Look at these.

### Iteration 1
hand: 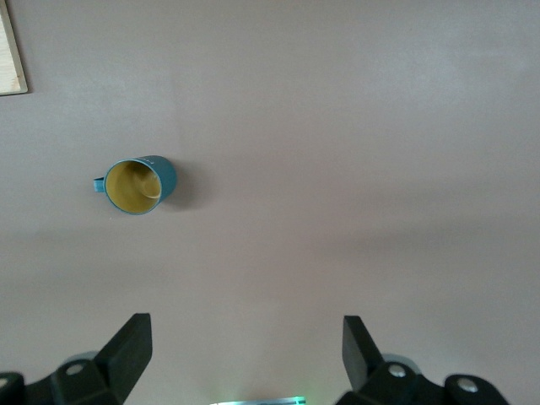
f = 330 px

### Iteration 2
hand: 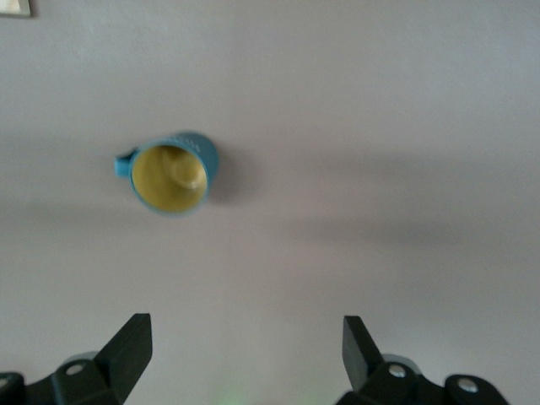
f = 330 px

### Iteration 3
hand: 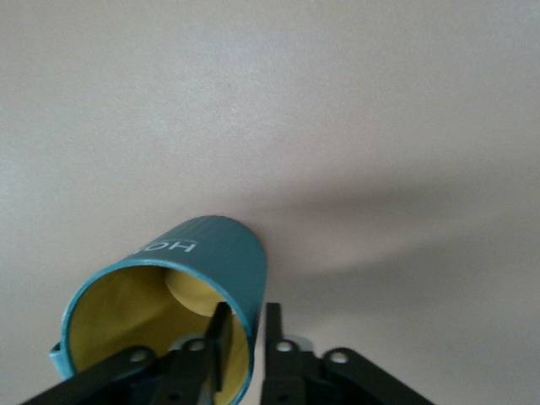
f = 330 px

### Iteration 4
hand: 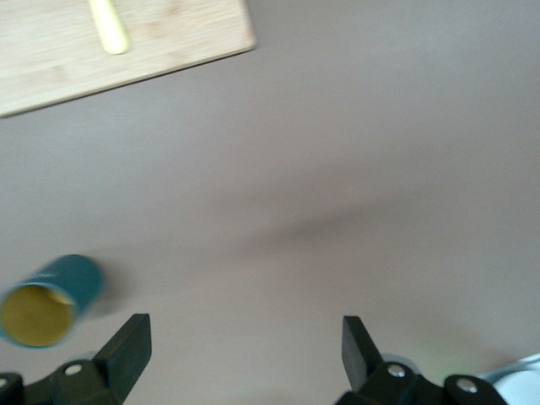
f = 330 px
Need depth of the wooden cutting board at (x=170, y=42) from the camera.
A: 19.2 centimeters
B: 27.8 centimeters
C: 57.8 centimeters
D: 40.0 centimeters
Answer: D
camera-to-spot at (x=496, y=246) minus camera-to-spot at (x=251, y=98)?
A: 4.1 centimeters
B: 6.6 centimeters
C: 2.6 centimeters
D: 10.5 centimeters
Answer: D
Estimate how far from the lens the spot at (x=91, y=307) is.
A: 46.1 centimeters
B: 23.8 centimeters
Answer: A
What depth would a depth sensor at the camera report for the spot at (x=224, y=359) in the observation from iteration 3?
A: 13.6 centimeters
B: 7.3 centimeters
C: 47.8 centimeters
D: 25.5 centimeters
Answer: A
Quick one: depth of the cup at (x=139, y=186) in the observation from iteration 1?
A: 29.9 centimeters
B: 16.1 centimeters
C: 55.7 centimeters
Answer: C
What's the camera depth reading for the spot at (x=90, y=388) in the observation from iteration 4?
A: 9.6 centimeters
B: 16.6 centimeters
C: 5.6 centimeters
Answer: A
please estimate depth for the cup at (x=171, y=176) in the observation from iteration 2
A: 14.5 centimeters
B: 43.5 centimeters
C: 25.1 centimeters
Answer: B
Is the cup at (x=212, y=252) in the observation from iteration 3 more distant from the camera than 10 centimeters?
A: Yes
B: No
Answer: A
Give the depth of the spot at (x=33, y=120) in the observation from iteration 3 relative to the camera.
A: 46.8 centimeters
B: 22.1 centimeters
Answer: B
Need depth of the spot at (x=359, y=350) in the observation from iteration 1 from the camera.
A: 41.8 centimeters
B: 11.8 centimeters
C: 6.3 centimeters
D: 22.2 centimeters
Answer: B
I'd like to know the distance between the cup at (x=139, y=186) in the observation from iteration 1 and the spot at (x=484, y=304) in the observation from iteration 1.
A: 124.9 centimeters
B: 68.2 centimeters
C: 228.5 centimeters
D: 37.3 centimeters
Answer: B
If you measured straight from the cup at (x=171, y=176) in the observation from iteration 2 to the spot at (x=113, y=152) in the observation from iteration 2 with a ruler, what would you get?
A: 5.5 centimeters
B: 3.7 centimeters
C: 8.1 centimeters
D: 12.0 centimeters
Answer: C
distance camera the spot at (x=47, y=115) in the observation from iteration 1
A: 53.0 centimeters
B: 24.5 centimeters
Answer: A
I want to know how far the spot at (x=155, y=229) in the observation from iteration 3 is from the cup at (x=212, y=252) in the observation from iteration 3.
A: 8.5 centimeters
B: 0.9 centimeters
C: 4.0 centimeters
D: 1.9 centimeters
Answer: A
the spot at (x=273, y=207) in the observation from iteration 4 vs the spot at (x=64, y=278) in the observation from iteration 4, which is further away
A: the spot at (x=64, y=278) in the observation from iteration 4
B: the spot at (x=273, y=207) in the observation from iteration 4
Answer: B
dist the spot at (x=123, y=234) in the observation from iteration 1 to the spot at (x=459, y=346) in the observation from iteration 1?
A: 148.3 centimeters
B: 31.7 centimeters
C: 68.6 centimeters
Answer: C
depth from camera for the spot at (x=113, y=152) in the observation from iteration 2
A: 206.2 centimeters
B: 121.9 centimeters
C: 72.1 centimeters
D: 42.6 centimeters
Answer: D
